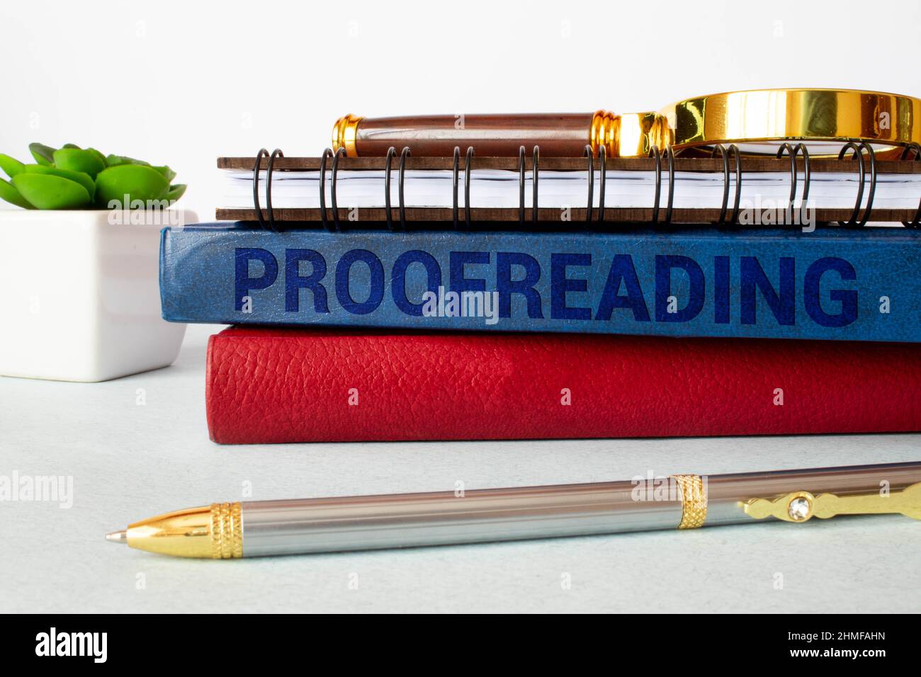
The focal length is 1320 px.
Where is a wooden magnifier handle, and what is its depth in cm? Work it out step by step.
Location: (476, 132)
Edges: (332, 135), (611, 132)
Size in the image = sqrt((611 - 332)^2 + (135 - 132)^2) = 279 px
Real size: about 6.0 cm
Depth = focal length * real size / size in the image = 1320 * 6.0 / 279 = 28.4 cm
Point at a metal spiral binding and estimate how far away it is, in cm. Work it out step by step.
Location: (794, 172)
Edges: (791, 144), (803, 216)
Size in the image = sqrt((803 - 791)^2 + (216 - 144)^2) = 73 px
Real size: about 1.4 cm
Depth = focal length * real size / size in the image = 1320 * 1.4 / 73 = 25.3 cm
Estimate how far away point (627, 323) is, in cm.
24.6
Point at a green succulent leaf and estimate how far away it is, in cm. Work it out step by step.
Location: (51, 190)
Edges: (13, 183), (91, 200)
Size in the image = sqrt((91 - 13)^2 + (200 - 183)^2) = 80 px
Real size: about 1.8 cm
Depth = focal length * real size / size in the image = 1320 * 1.8 / 80 = 29.7 cm
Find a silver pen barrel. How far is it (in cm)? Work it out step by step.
Location: (448, 518)
Edges: (246, 530), (681, 504)
Size in the image = sqrt((681 - 246)^2 + (530 - 504)^2) = 436 px
Real size: about 6.6 cm
Depth = focal length * real size / size in the image = 1320 * 6.6 / 436 = 20.0 cm
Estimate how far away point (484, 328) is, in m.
0.248
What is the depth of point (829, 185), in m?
0.247
